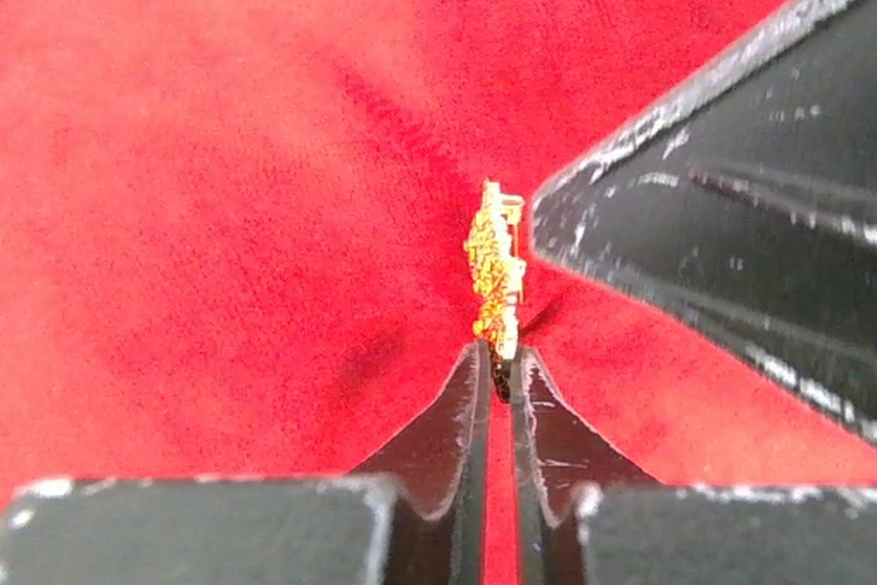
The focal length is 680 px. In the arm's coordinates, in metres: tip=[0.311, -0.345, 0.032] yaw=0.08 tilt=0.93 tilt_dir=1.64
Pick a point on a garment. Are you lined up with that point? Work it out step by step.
Garment: at (246, 85)
Going straight down, the gripper lands at: (501, 359)
Gap right in the picture ≈ -0.064 m
Gap up in the picture ≈ 0.069 m
Picture right, in the arm's axes = (cos(yaw), sin(yaw)) = (cos(0.08), sin(0.08)) = (0.997, 0.080)
Picture up, in the arm's axes = (-sin(yaw), cos(yaw)) = (-0.080, 0.997)
Move = gap right × picture right + gap up × picture up = -0.064 × (0.997, 0.080) + 0.069 × (-0.080, 0.997) = (-0.069, 0.064) m
New position = tip + move = (0.311, -0.345) + (-0.069, 0.064) = (0.242, -0.281) m
Length of the move = √((-0.069)² + 0.064²) = 0.094 m
Lined up (within 0.02 m)? 0.094 ≥ 0.02, so no
